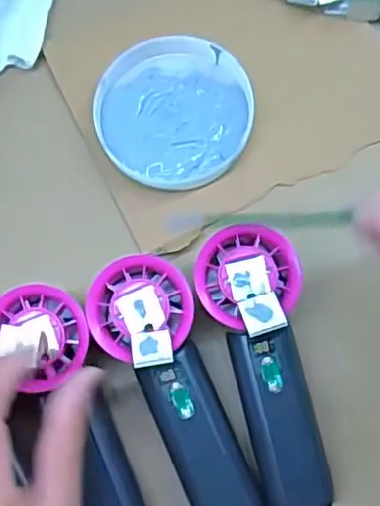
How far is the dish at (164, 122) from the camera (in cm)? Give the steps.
Edge pixels: (92, 112), (255, 112)
Actual size ≈ 10.6 cm
Size in the image = 255 - 92 = 163 px
Focal length ≈ 620 px
Distance from the camera = focal length · actual size / size in the image = 620 · 10.6 / 163 = 40.3 cm
